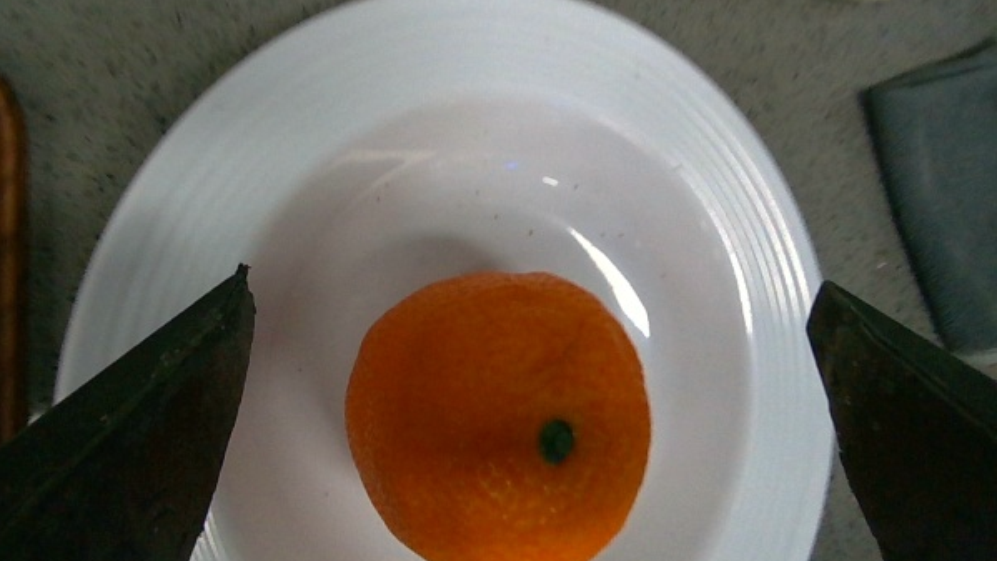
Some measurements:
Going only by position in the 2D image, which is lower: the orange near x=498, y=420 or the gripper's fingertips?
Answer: the orange near x=498, y=420
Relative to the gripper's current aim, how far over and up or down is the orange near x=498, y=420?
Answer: 4 mm left, 37 mm down
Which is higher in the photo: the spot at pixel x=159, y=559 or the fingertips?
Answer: the fingertips
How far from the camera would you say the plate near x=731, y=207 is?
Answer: 206 mm
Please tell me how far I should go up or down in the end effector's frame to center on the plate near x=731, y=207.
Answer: 43 mm down
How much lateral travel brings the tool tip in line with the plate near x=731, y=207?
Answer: 73 mm right
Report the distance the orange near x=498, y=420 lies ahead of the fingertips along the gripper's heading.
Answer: 9 mm
